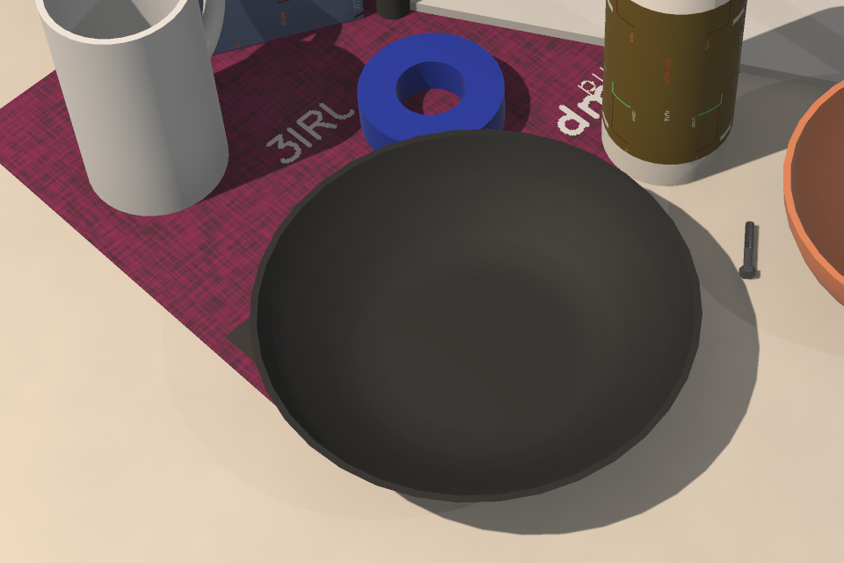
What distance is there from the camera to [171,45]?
825 mm

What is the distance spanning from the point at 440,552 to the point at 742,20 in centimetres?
25.2

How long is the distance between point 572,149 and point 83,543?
0.264 m

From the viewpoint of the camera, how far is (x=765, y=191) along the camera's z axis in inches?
35.20

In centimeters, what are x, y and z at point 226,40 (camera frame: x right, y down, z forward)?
(-9.3, -11.4, 95.2)

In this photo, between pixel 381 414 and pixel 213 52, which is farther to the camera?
pixel 213 52

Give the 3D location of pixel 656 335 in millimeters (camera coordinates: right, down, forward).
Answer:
(97, 22, 828)

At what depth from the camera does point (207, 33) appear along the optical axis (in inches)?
36.14

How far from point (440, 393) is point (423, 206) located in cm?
9.0

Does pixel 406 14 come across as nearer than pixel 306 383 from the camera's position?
No

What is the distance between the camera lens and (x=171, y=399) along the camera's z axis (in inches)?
33.33

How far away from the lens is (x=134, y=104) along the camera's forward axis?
33.09 inches

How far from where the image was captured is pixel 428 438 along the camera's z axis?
0.823 m

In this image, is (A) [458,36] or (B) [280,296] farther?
(A) [458,36]

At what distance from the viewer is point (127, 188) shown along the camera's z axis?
888 millimetres

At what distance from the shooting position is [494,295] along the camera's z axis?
863 millimetres

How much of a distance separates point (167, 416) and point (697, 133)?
0.258 meters
